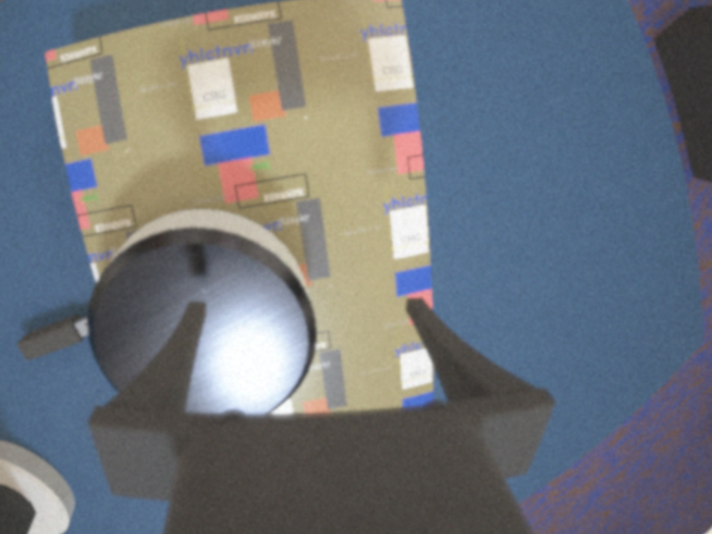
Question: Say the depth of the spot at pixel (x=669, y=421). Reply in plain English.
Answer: Estimated at 154.4 cm.

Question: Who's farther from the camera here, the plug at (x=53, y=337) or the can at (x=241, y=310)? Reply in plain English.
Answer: The plug is further.

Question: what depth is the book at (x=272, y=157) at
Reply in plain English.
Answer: Approximately 16.6 cm.

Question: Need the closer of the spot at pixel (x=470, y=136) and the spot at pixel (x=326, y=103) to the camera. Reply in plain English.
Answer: The spot at pixel (x=326, y=103), by the look of it.

